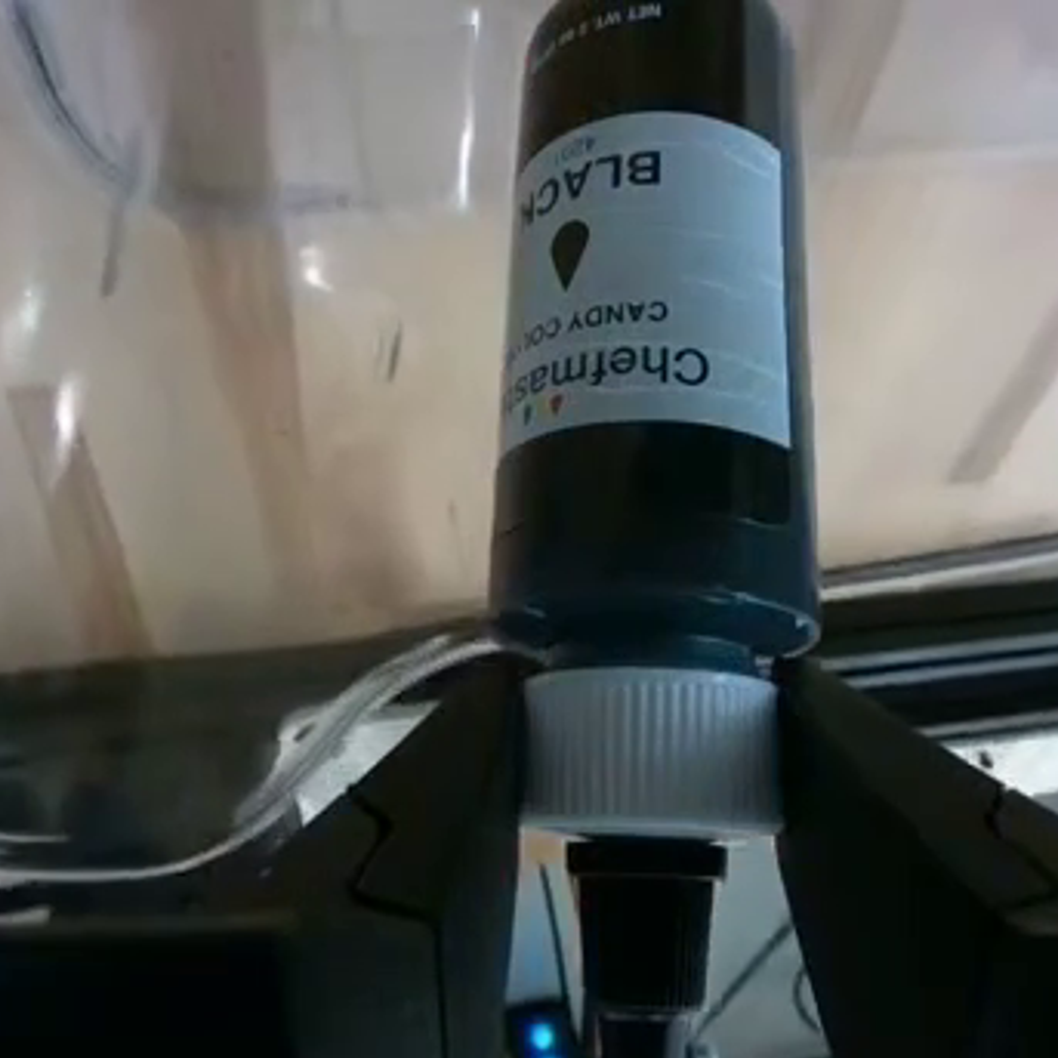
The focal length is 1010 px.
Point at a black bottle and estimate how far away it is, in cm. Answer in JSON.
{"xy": [652, 538], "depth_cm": 9.1}
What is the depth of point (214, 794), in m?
0.239
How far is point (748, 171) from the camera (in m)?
0.105
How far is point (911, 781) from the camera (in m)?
0.076
